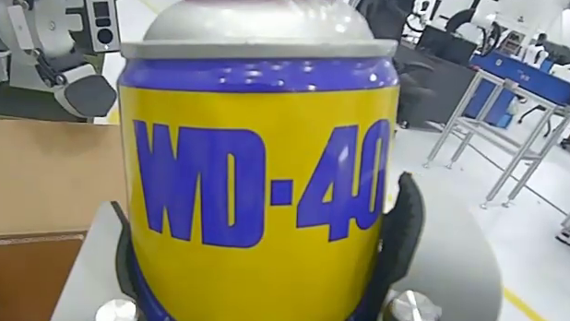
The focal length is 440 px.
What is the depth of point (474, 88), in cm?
322.8
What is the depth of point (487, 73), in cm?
310.0
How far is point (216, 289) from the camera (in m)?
0.089
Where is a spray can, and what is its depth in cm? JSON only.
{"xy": [258, 92], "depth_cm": 7.6}
